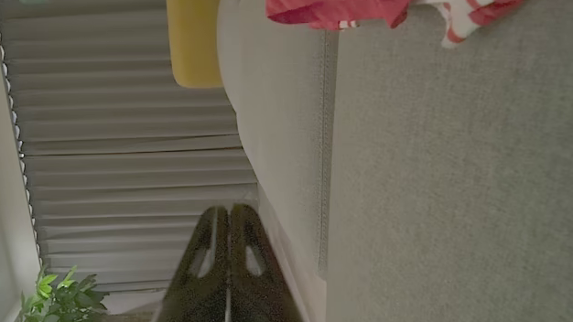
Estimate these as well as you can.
Comparing how far the spot at pixel 151,139 and the spot at pixel 312,156 are from the camera, the farther is the spot at pixel 151,139.
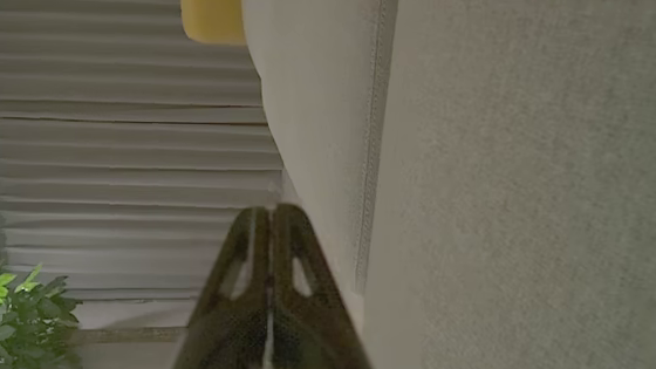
Comparing how far the spot at pixel 166,178 and the spot at pixel 534,341 are from the camera, the farther is the spot at pixel 166,178.
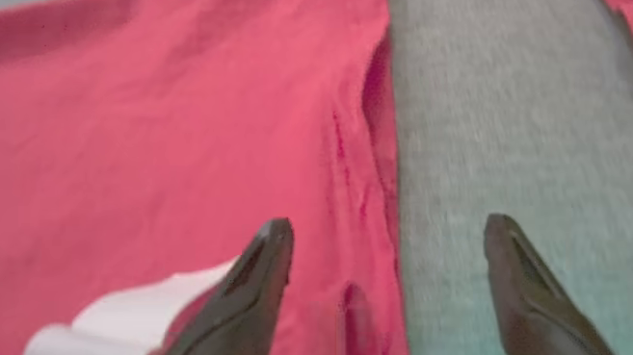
Comparing how far the red cloth at 54,126 and the spot at pixel 523,243 are from the camera, the farther is the red cloth at 54,126.
